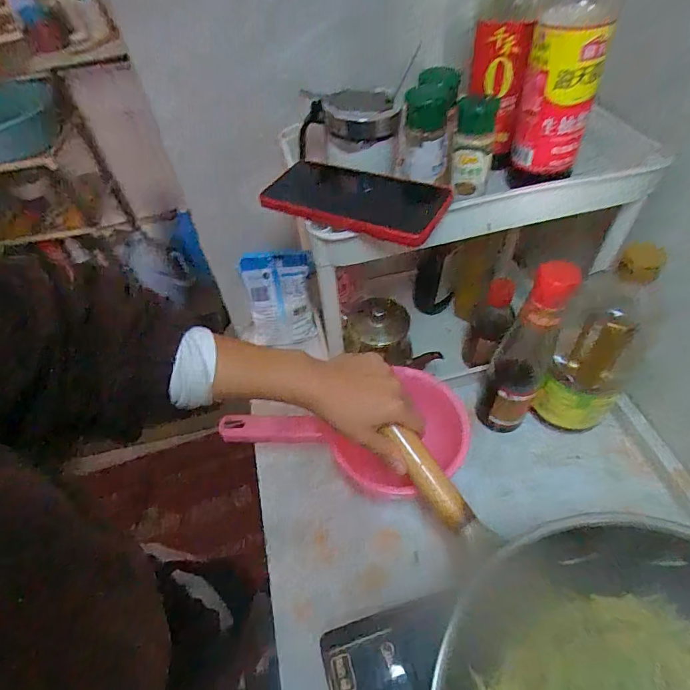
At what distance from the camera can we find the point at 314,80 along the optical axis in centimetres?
53.3

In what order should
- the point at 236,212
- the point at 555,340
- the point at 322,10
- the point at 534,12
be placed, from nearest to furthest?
the point at 322,10 < the point at 534,12 < the point at 555,340 < the point at 236,212

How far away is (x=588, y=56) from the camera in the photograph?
1.105 feet

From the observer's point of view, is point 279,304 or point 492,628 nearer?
point 492,628

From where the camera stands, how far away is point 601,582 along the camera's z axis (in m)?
0.367

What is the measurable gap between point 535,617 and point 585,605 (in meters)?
0.045

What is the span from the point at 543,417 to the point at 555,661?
0.839ft

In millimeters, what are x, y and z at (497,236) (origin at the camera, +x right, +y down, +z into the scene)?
(210, -149, 580)

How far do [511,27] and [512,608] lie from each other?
51.2cm

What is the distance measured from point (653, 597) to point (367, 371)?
1.009 feet

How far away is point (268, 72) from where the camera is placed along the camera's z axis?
522 mm

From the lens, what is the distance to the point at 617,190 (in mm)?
387

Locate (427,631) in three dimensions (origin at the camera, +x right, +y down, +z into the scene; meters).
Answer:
(0.074, 0.256, 0.376)

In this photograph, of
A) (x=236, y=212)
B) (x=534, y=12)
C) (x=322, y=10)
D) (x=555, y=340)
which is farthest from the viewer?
(x=236, y=212)

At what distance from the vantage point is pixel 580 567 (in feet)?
1.223

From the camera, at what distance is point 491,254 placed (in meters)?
0.606

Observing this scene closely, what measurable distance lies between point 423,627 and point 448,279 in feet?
1.486

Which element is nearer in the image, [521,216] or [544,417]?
[521,216]

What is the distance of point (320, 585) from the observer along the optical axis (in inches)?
18.94

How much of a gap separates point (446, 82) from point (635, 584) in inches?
18.54

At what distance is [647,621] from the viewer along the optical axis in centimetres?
35.3

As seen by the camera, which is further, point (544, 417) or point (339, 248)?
point (544, 417)

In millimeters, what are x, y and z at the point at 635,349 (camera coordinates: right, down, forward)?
(297, 5, 431)
